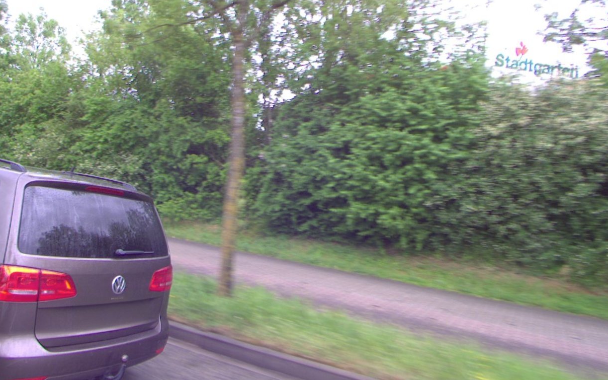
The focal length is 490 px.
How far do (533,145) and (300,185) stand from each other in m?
5.46

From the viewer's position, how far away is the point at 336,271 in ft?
37.4

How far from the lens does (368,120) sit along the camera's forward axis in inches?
508

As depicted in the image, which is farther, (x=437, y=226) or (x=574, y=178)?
(x=437, y=226)

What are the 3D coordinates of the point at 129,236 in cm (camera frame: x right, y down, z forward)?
(-145, 37, 395)

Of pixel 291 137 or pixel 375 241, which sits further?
pixel 291 137

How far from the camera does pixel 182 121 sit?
15505 mm

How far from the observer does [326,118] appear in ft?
45.7

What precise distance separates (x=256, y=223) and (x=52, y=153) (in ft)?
28.1

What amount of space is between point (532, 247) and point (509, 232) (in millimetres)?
1418

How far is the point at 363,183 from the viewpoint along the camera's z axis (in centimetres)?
1236

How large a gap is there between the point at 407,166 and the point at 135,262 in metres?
8.92

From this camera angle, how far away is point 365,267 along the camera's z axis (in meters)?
11.8

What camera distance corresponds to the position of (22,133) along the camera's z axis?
1912 centimetres

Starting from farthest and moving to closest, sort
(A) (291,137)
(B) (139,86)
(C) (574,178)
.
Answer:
1. (B) (139,86)
2. (A) (291,137)
3. (C) (574,178)

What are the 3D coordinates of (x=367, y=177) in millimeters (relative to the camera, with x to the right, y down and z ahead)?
(1500, -298, 12139)

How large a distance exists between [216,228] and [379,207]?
5557mm

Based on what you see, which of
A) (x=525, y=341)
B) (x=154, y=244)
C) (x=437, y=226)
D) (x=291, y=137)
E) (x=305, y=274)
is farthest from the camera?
(x=291, y=137)

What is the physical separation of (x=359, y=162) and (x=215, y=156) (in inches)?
221

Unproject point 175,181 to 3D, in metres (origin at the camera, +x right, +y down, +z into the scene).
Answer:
(-4.35, -0.27, 16.20)

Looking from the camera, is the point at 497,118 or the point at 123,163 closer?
the point at 497,118

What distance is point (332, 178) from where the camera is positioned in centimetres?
1326

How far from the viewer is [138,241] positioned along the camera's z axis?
403 cm
